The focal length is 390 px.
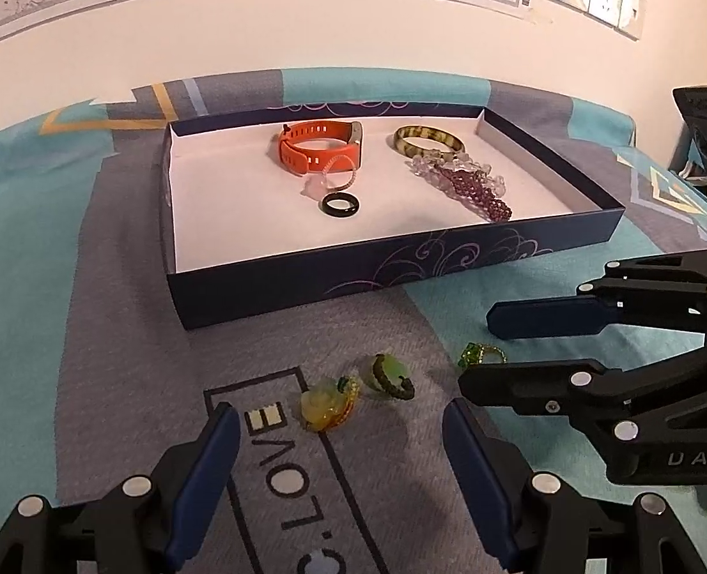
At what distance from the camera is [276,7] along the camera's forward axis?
30.0 centimetres

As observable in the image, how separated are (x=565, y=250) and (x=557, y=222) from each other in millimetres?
38

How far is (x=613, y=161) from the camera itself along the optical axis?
402mm

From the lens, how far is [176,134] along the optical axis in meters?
0.262

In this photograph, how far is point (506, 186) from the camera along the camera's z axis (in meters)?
0.288

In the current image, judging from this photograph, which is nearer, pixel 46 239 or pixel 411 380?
pixel 411 380

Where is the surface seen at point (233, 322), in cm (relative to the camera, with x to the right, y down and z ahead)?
(-5.2, 1.5, 16.5)

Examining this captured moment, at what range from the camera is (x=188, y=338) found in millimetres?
156

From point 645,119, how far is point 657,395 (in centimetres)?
78.7

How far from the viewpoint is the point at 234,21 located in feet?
0.968

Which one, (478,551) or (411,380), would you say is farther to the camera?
(411,380)

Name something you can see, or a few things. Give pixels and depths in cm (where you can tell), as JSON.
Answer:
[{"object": "amber bangle", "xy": [426, 138]}, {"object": "black ring", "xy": [341, 206]}, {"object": "orange watch", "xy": [318, 148]}, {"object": "yellow-green pendant", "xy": [328, 408], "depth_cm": 13.1}, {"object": "dark cord", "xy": [390, 375]}, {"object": "dark blue box", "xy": [386, 271], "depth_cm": 18.1}]

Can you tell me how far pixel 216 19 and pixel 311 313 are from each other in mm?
303

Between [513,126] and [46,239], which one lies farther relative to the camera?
[513,126]

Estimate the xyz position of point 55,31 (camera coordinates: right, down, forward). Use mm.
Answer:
(-267, -240, 222)

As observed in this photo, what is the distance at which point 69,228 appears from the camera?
205 millimetres

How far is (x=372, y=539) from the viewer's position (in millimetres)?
106

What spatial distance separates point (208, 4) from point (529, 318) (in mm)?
362
